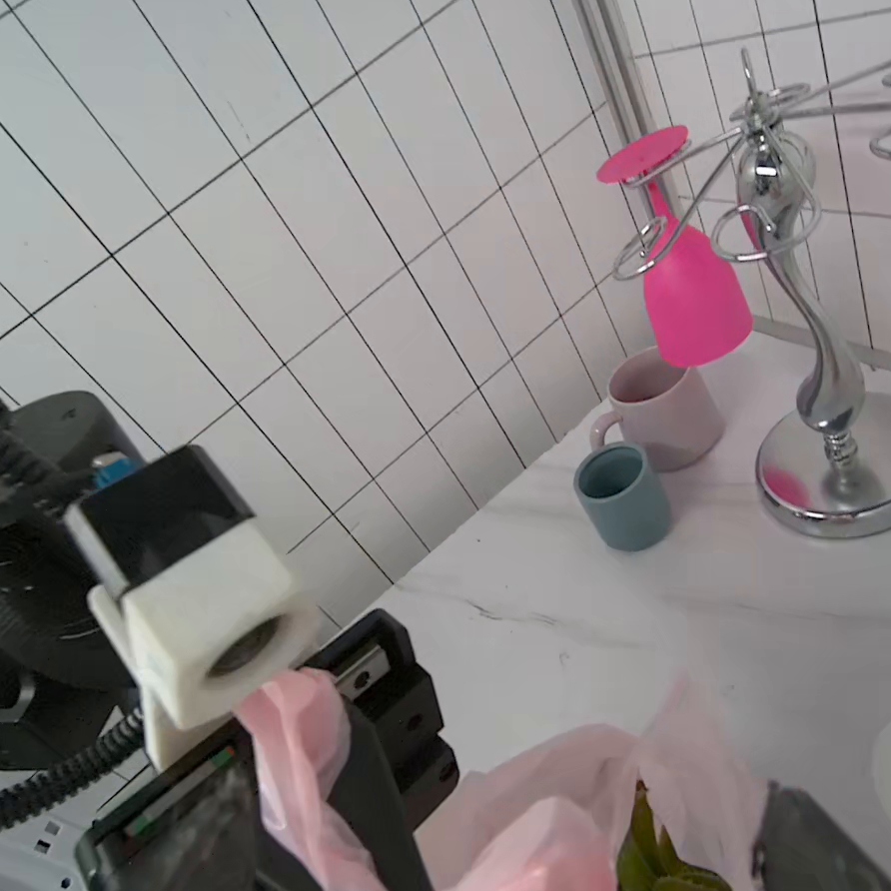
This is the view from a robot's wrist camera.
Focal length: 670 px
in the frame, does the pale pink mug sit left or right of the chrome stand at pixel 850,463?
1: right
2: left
2: left
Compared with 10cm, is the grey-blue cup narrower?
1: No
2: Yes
2: Yes
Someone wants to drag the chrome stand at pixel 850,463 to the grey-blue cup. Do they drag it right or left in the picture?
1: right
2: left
2: left
